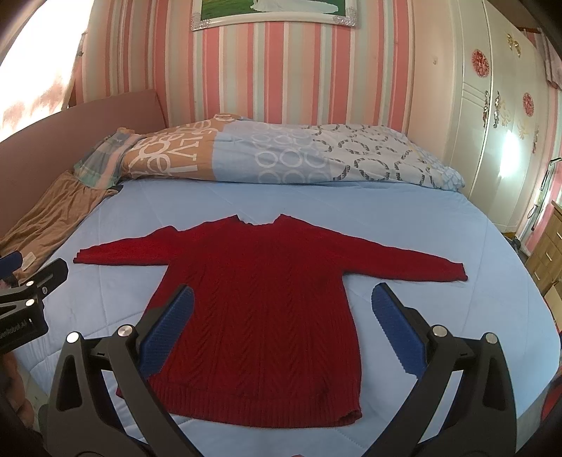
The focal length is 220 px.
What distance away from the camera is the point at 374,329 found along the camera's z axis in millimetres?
354

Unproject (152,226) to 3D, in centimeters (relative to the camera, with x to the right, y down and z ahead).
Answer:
(-41.6, 0.6, 61.6)

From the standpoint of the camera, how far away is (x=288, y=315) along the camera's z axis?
0.379 m

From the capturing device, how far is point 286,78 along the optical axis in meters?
1.416

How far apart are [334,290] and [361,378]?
195mm

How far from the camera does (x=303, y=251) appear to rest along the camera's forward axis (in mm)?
529

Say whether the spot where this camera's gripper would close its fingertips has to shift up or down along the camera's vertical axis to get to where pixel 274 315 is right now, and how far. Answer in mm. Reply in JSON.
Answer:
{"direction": "down", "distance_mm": 130}

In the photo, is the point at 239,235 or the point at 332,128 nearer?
the point at 239,235

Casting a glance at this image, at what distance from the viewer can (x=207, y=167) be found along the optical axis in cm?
85.7

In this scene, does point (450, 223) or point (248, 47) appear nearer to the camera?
point (450, 223)

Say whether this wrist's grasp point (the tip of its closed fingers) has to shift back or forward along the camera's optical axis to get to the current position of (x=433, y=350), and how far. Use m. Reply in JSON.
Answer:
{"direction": "back", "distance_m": 0.073}

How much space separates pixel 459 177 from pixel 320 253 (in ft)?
3.338

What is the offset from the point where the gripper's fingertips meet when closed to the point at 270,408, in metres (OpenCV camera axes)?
(-0.017, 0.224, 0.097)

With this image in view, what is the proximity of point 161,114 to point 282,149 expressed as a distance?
4.834 feet

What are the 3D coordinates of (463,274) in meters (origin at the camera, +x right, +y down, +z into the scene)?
(0.515, 0.138, 0.442)

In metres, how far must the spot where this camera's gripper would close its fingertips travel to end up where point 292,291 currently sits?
0.315

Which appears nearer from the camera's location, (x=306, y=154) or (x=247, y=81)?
(x=306, y=154)

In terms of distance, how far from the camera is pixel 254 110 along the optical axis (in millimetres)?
1581

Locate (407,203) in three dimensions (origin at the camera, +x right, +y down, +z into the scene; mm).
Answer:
(496, -84, 749)

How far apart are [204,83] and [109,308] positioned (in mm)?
1772

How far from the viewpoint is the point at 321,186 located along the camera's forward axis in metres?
0.858

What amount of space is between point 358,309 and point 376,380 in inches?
6.18

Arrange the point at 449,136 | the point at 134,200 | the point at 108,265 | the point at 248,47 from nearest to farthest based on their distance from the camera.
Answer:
the point at 108,265, the point at 134,200, the point at 449,136, the point at 248,47

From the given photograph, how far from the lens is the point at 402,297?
41.2 cm

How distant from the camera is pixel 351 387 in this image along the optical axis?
250mm

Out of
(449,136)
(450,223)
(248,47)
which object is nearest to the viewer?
(450,223)

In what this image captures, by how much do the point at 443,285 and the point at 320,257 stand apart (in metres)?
0.339
